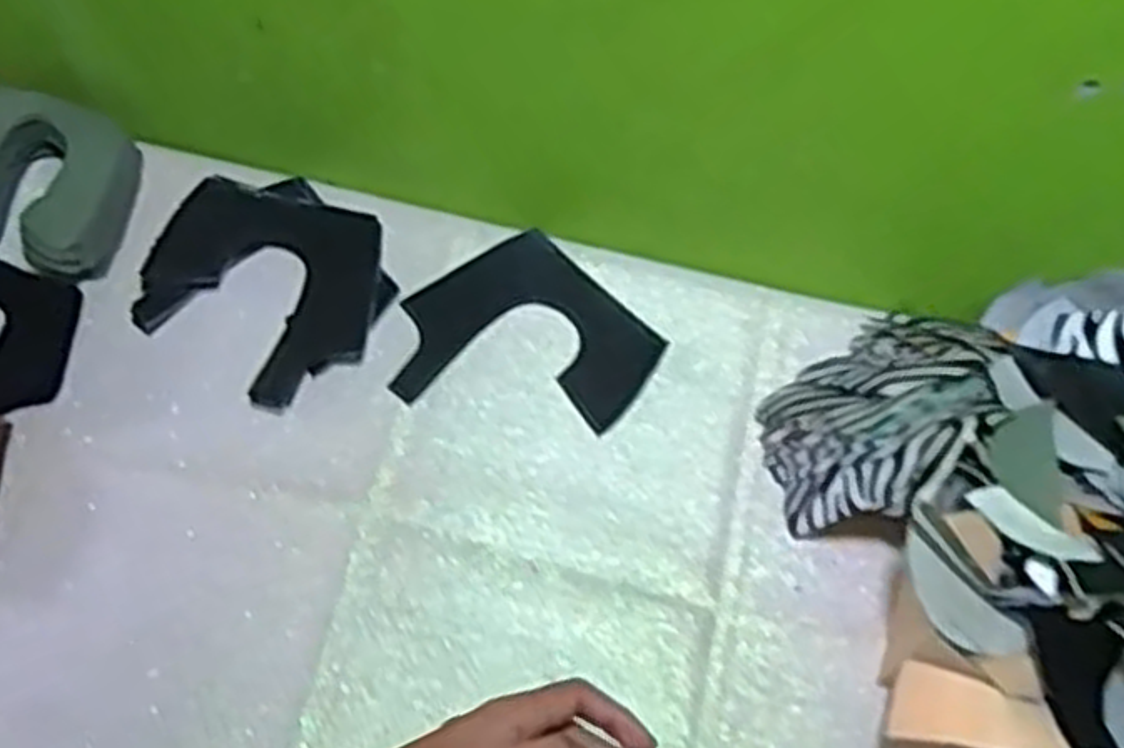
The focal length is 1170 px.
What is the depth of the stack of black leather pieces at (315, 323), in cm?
94.4
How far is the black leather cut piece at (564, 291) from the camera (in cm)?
92.9
